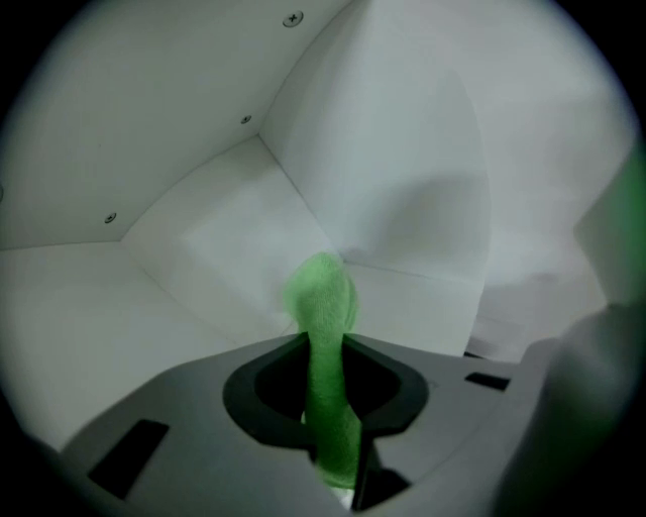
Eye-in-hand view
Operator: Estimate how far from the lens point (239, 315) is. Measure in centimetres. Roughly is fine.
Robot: The distance from the camera to point (239, 315) is 21 cm.
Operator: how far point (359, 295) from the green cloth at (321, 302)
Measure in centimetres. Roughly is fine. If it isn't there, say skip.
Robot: Going straight from point (359, 295) to the green cloth at (321, 302) covers 15 cm.
